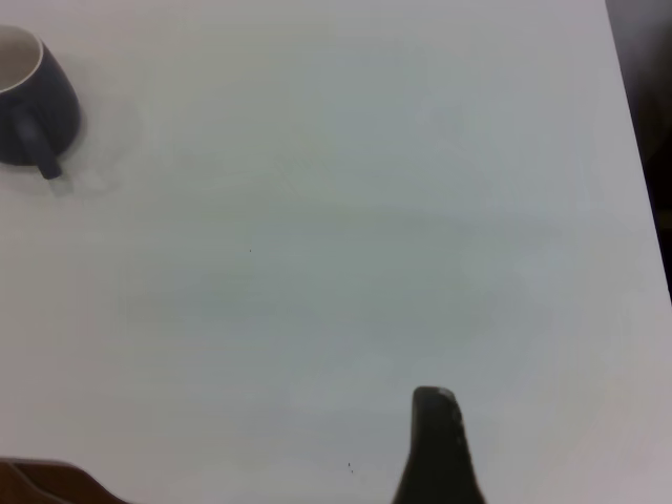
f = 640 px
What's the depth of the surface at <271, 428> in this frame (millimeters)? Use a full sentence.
The surface at <271, 428> appears at a camera distance of 466 mm.
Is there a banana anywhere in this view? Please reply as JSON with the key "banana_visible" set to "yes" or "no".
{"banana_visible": "no"}
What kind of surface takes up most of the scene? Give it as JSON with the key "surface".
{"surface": "a smooth, pale tabletop"}
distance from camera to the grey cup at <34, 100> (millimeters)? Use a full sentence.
The z-distance from the camera to the grey cup at <34, 100> is 513 mm.
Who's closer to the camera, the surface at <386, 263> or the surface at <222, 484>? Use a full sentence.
Of the surface at <386, 263> and the surface at <222, 484>, the one in front from the camera's view is the surface at <222, 484>.
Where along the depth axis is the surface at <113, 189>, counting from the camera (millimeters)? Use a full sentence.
The depth of the surface at <113, 189> is 562 mm.
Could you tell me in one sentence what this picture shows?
A mostly bare, pale tabletop is seen from above, with a dark grey mug at the upper left, a dark gripper finger at the bottom and part of a brown object in the lower left corner.
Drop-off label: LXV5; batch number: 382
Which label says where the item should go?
LXV5
